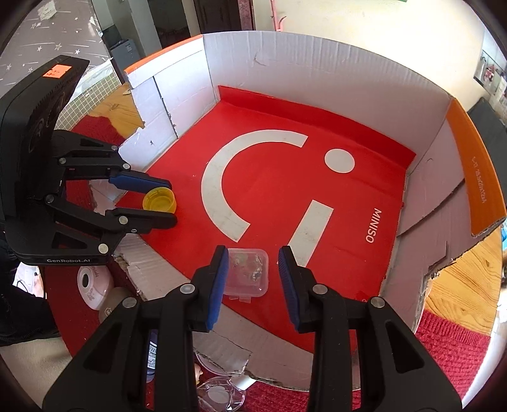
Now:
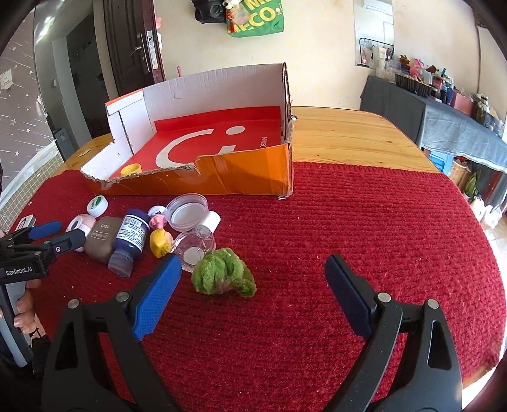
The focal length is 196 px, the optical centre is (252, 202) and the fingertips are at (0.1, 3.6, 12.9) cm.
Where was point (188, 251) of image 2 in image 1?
[215, 389]
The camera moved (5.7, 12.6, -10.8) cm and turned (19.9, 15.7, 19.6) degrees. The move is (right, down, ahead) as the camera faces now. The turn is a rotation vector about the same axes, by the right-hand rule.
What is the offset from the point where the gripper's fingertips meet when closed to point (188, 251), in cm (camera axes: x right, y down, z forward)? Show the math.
Same point in image 1: (215, 389)
Lens distortion: too large to triangulate
Depth ≈ 14.3 cm
Right of the camera ≈ -4.9 cm
Down from the camera ≈ 3.9 cm
Offset = (right, down, depth) - fingertips = (-4.9, 3.9, 14.3) - (0.1, 3.6, 12.9) = (-5.0, 0.3, 1.4) cm
If I closed now, would that point be between the fingertips? no
